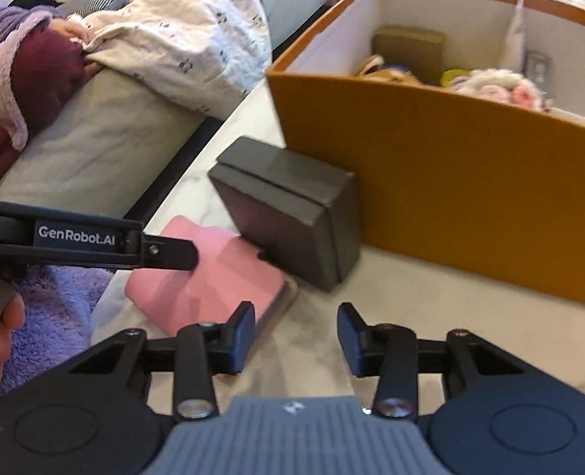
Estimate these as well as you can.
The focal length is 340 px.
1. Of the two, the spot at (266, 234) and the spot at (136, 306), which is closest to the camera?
The spot at (266, 234)
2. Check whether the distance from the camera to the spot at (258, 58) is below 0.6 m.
No
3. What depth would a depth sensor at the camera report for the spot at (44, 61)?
0.438 m
